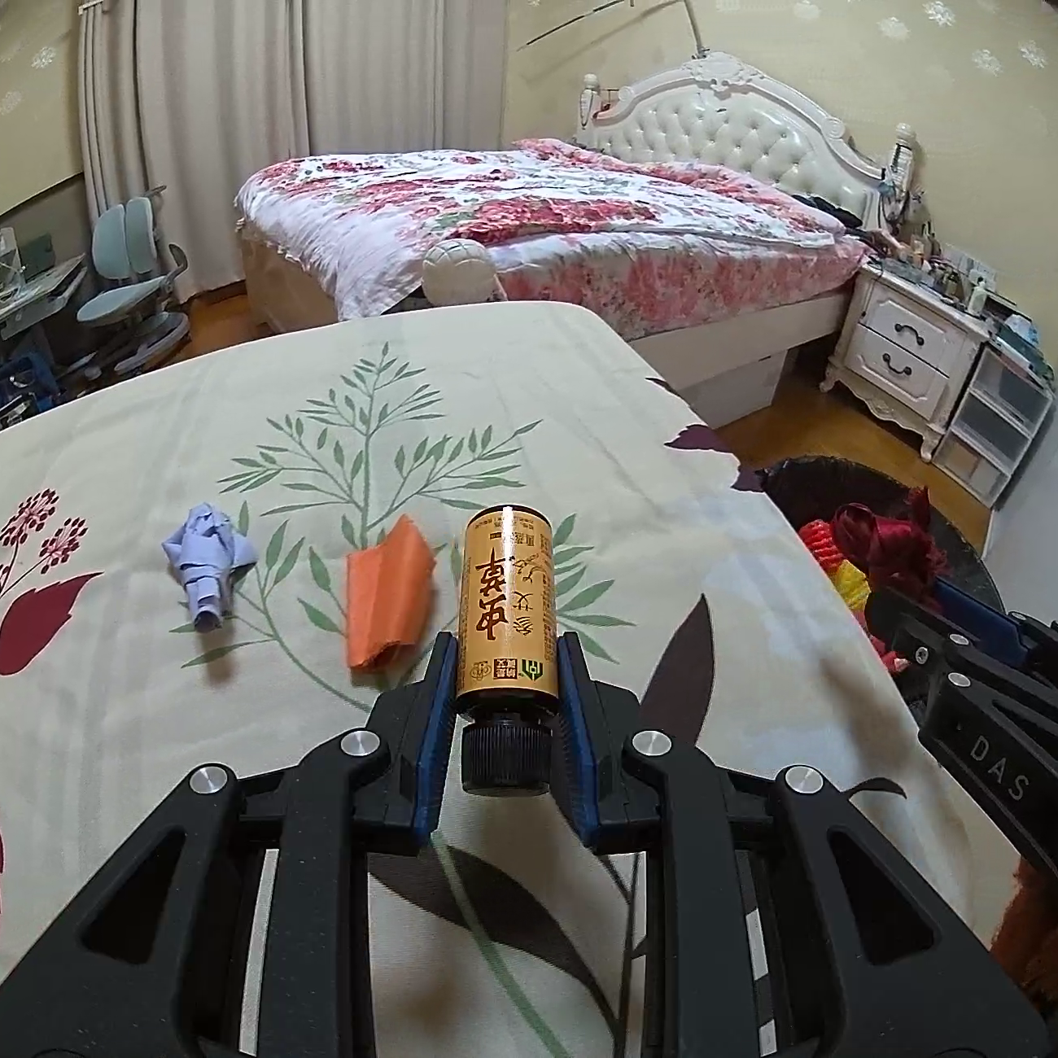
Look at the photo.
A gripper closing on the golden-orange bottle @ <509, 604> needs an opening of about 22 mm.
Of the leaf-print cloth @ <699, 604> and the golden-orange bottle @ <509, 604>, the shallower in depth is the golden-orange bottle.
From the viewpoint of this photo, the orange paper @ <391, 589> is 171 mm away.
